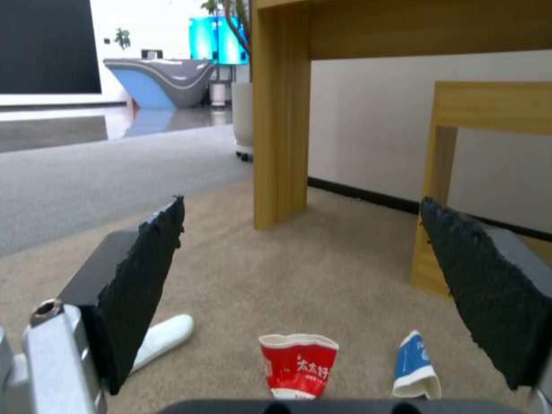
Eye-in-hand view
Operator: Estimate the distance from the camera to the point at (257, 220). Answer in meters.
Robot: Roughly 1.29 m
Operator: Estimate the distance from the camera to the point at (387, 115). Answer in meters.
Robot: Roughly 1.47 m
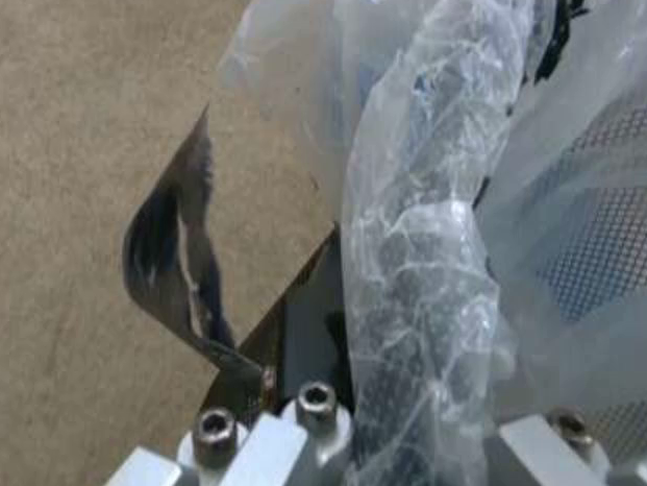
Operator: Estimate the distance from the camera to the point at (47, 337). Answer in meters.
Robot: Roughly 0.38 m
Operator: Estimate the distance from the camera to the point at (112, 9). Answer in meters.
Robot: Roughly 0.54 m
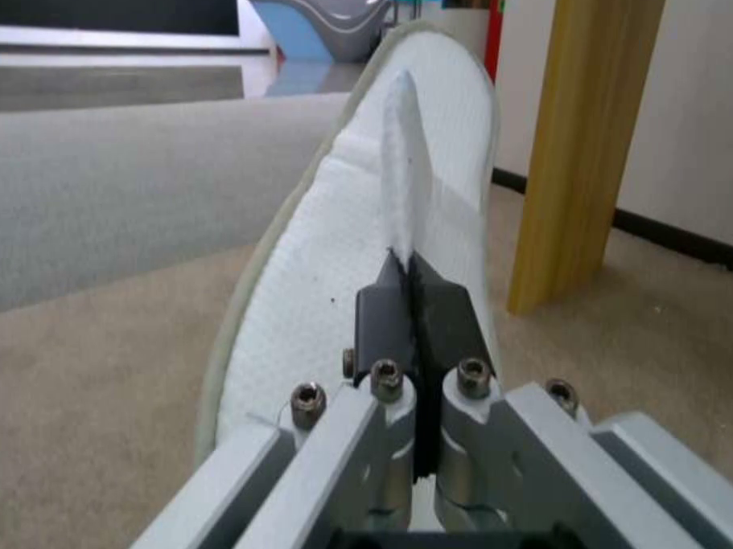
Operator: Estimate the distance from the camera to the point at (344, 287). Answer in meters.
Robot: Roughly 0.16 m
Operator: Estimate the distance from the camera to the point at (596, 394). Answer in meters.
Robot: Roughly 0.63 m
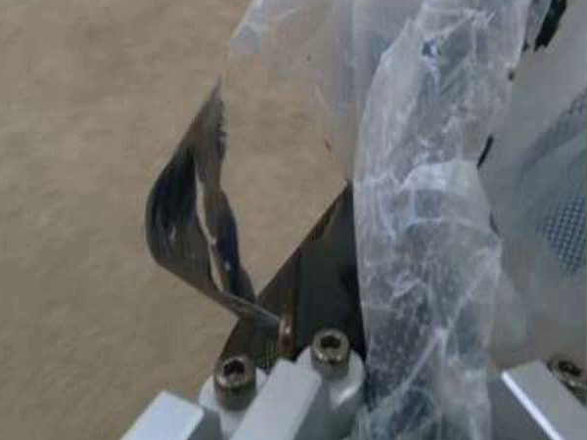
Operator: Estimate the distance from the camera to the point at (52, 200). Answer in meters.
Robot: Roughly 0.48 m
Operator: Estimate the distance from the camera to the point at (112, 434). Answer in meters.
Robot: Roughly 0.41 m
